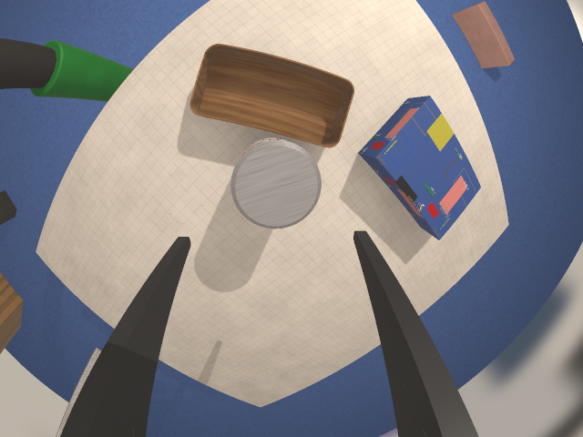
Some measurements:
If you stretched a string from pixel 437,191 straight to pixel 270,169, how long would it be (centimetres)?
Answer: approx. 23.0 cm
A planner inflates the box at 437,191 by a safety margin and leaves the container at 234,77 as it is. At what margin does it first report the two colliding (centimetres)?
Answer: approx. 4.3 cm
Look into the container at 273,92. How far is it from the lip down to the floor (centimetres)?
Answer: approx. 3.9 cm
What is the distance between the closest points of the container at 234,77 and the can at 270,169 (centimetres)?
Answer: approx. 0.5 cm
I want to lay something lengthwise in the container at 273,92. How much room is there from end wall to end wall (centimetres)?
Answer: approx. 16.2 cm
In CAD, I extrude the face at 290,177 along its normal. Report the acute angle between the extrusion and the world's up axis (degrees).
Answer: approx. 0°
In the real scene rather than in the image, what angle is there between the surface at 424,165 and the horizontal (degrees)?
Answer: approx. 0°
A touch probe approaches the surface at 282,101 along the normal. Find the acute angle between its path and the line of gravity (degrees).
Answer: approx. 0°
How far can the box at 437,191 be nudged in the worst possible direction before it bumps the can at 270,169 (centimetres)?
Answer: approx. 7.8 cm
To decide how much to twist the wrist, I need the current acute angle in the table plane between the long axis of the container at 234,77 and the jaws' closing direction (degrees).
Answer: approx. 18°
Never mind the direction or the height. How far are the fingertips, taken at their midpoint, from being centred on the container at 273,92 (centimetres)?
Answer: approx. 9.3 cm
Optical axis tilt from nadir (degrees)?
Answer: approx. 22°
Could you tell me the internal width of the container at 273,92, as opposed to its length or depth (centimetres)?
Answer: approx. 7.8 cm
